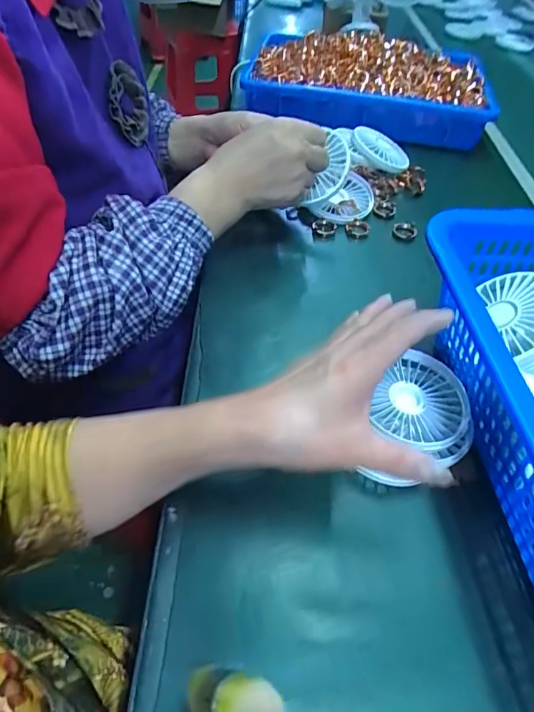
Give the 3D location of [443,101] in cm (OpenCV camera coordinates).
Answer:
(26.1, -37.7, 66.5)

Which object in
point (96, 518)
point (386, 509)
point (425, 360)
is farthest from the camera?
point (425, 360)

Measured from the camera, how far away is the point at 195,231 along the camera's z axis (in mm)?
411

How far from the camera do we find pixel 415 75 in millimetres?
690

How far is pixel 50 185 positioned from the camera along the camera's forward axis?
0.325 meters

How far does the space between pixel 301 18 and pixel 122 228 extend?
121.8cm

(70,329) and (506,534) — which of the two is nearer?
(506,534)

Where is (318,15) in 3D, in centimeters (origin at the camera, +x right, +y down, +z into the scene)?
(14.3, -94.8, 125.1)

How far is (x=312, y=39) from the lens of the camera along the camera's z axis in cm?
72.1

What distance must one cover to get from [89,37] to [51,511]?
0.391m

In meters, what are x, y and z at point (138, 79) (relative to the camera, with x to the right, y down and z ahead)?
(-0.138, -0.297, 0.483)

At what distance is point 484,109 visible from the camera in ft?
2.104

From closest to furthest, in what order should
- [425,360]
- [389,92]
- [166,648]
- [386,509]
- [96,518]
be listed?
[166,648] < [96,518] < [386,509] < [425,360] < [389,92]

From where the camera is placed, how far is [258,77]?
2.240ft

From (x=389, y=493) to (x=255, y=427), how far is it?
0.132m

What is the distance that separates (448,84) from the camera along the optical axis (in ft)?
2.262

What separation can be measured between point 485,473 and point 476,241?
0.596 feet

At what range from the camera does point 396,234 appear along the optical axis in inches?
20.93

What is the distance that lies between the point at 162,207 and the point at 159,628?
0.324m

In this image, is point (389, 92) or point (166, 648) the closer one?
point (166, 648)

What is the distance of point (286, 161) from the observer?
0.428 metres

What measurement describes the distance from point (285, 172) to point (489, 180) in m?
0.423

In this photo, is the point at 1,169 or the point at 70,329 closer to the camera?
the point at 1,169
